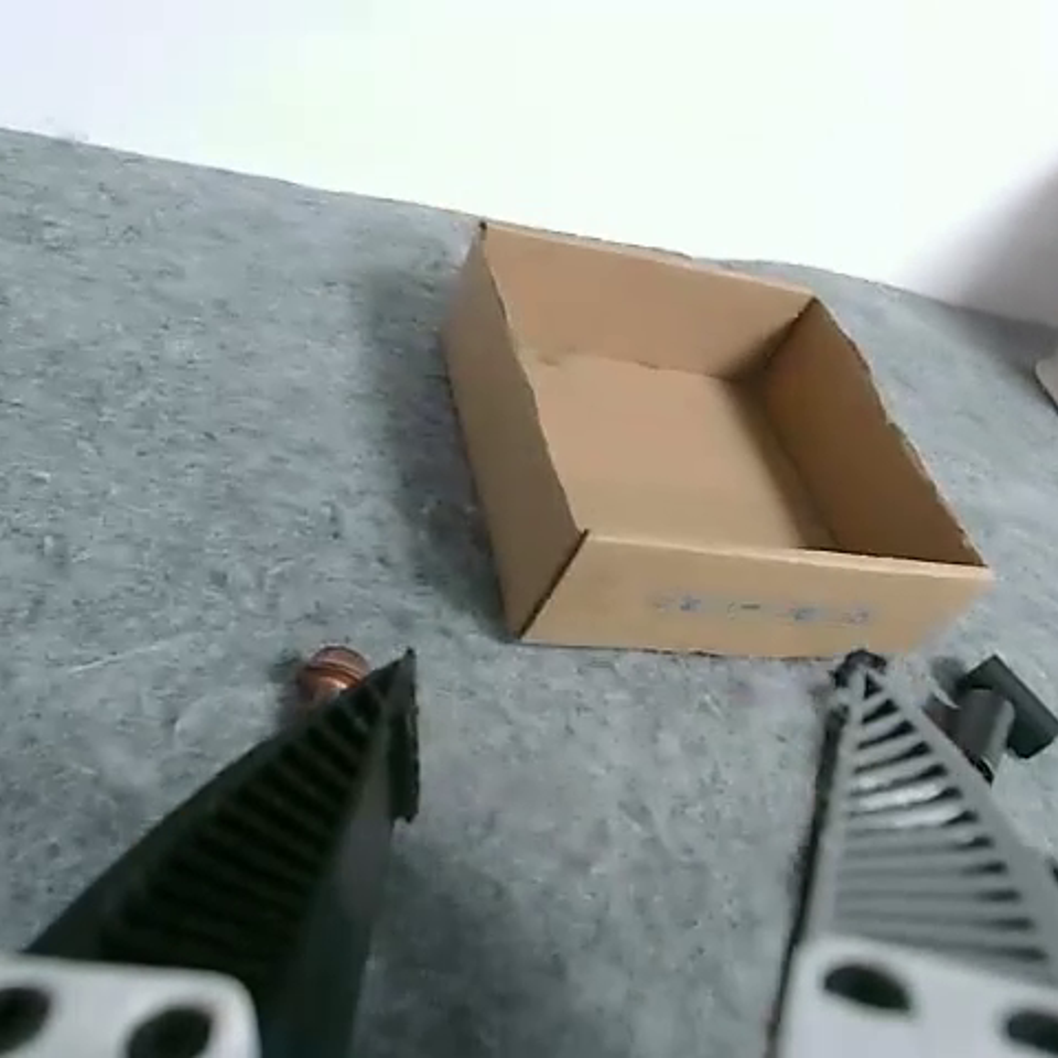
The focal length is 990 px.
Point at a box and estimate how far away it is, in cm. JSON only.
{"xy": [770, 598], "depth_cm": 29.9}
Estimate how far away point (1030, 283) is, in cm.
57.5
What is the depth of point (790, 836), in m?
0.293
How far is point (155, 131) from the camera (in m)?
0.401
